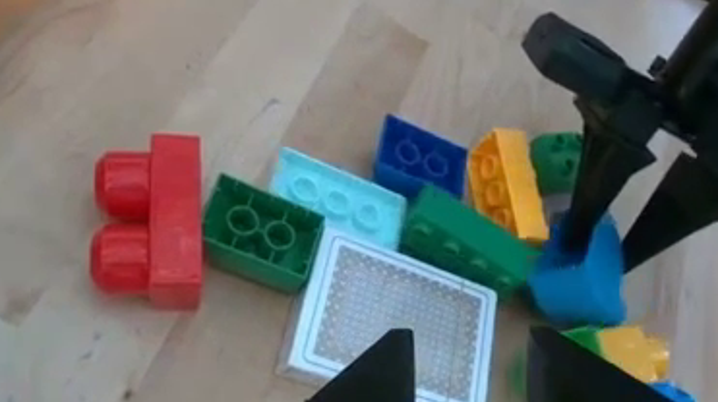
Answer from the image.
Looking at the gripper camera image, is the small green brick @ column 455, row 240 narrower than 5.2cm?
Yes
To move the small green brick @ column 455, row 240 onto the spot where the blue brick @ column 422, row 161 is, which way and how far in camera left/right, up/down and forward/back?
Left 1.5cm; up 4.0cm; forward 2.4cm
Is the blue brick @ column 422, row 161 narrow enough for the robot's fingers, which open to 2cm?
No
